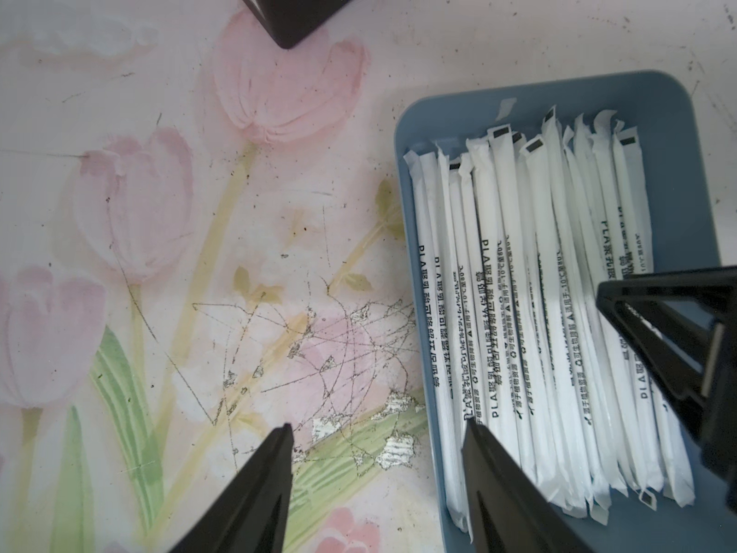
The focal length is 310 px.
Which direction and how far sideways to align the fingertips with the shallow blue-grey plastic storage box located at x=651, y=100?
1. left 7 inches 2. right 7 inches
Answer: 2
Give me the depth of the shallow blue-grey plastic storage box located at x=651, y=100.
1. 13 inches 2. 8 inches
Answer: 2
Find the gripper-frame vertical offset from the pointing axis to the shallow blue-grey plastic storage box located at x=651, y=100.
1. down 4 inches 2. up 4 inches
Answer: 2
